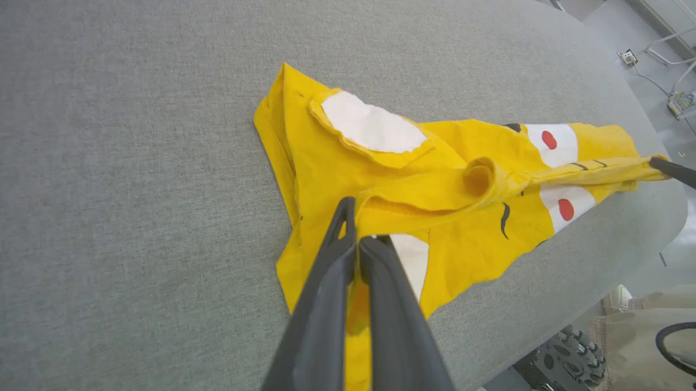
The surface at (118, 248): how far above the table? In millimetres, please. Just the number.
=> 0
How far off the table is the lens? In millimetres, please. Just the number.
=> 174
